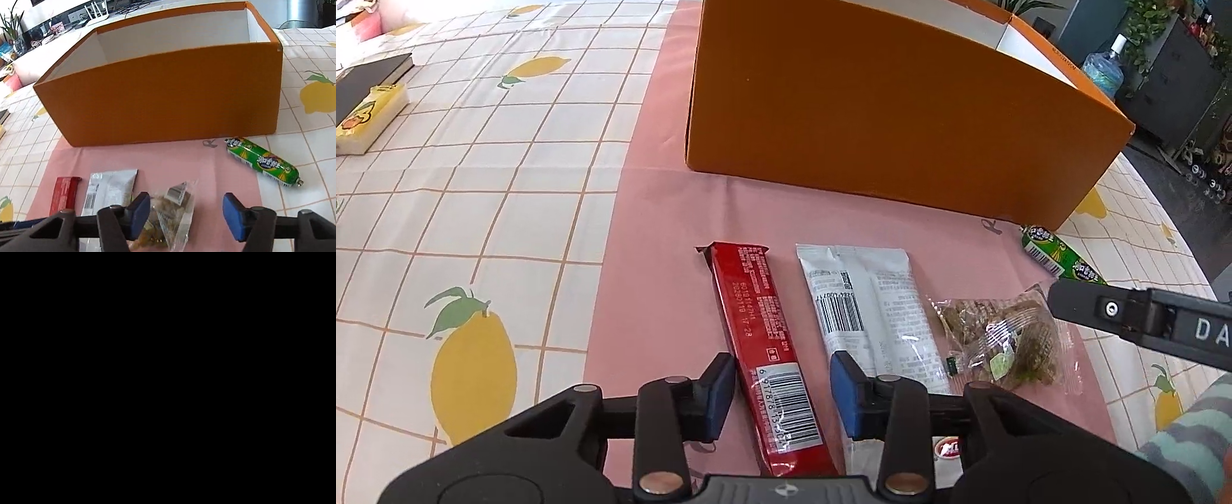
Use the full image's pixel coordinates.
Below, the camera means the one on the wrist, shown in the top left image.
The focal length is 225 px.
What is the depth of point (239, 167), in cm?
23.7
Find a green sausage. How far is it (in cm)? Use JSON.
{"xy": [262, 162], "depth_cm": 21.3}
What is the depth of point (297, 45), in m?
0.41
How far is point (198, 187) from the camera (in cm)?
23.0
